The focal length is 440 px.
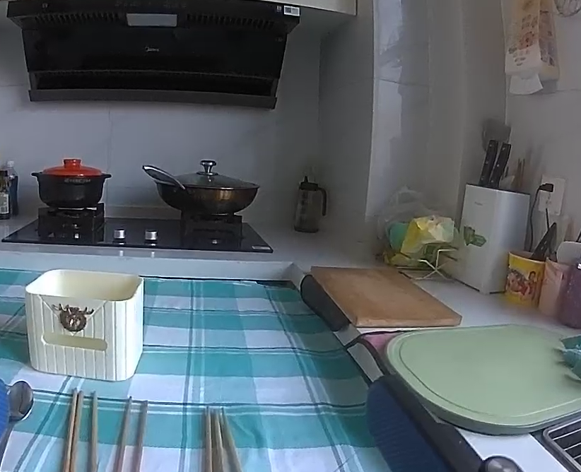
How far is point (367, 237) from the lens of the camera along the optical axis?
124.4 centimetres

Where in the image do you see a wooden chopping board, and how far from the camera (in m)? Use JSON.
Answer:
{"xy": [385, 299], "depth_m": 0.810}

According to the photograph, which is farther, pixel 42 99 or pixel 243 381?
pixel 42 99

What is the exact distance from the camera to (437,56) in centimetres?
115.7

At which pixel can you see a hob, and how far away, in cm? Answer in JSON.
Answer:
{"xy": [138, 236], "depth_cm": 119.9}

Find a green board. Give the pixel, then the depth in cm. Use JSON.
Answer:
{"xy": [491, 377], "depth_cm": 53.1}

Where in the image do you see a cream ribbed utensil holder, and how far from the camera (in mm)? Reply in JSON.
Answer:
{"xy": [85, 335], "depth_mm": 533}

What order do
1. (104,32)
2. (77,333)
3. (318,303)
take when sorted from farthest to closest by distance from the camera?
(104,32) → (318,303) → (77,333)

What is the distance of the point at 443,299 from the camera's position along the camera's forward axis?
908 mm

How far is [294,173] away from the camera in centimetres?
165.9

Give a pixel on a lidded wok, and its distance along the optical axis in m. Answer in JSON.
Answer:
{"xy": [208, 190], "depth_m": 1.207}

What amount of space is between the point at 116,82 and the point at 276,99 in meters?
0.563

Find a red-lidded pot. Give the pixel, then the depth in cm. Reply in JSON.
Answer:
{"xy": [71, 183], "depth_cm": 114.7}

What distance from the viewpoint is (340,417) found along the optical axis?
0.547 meters

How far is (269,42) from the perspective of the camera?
4.464 ft

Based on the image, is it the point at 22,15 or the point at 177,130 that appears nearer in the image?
the point at 22,15

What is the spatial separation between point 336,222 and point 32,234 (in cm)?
95.5

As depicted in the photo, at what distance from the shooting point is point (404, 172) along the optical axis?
1.237m

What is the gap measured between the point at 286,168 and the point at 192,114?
40.7cm

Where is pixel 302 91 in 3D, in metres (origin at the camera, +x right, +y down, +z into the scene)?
(0.062, -0.551, 1.614)

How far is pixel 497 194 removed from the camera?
37.66 inches

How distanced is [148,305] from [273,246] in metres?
0.496

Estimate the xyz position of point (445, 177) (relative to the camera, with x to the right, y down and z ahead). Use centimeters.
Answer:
(43.8, -16.1, 115.2)
